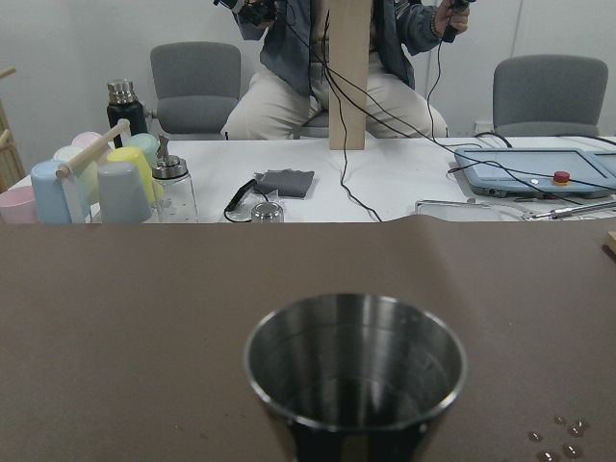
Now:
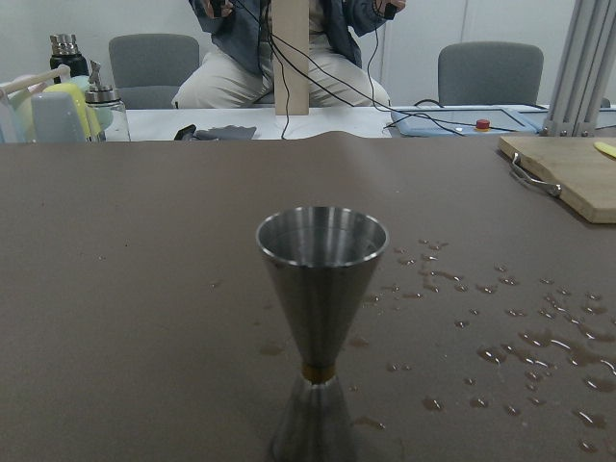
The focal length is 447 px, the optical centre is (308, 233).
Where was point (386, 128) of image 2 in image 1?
[451, 172]
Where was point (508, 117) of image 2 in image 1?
[586, 163]
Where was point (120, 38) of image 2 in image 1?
[162, 47]
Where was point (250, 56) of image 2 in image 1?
[301, 77]
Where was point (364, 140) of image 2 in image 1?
[449, 224]
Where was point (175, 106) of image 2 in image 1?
[225, 136]
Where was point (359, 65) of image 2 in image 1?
[412, 86]
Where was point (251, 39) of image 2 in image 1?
[302, 59]
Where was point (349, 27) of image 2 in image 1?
[403, 45]
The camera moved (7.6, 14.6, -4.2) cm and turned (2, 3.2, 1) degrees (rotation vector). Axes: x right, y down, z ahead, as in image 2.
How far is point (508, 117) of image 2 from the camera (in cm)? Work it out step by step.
Match in image 1: (586, 163)
Lens distortion: small
Corrected for the turn = (586, 163) rotated by (-2, -3.2, -1) degrees = (550, 176)
Disparity in y = 176 − 117 = 59 px
Pixels from centre = 176 − 233 = -57 px
Depth = (focal length × move down − pixels from centre × move ahead) / disparity = (447 × 14.6 − (-57) × (-4.2)) / 59 = (6526.2 − 239.4) / 59 = 6286.8 / 59 = 106.6 cm
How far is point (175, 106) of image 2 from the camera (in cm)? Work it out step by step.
Match in image 1: (225, 136)
Lens distortion: small
Corrected for the turn = (225, 136) rotated by (-2, -3.2, -1) degrees = (198, 153)
Disparity in y = 153 − 106 = 47 px
Pixels from centre = 153 − 233 = -80 px
Depth = (focal length × move down − pixels from centre × move ahead) / disparity = (447 × 14.6 − (-80) × (-4.2)) / 47 = (6526.2 − 336) / 47 = 6190.2 / 47 = 131.7 cm
